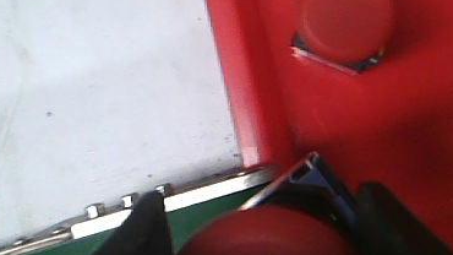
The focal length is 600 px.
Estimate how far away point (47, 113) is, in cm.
30.6
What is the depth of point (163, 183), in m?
0.298
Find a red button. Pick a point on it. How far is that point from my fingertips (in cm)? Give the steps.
Where the fingertips would meet: pixel (272, 237), depth ≈ 11.7 cm
Red button: pixel (347, 5), depth ≈ 22.2 cm
Forward = object depth − fingertip depth = 22.2 − 11.7 = 10.5 cm
Right of the fingertips ≈ 3.0 cm
Down from the fingertips ≈ -5.6 cm
Distance = √(forward² + right² + down²) = √(10.5² + 3.0² + (-5.6)²) = 12.3 cm
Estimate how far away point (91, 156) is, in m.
0.302
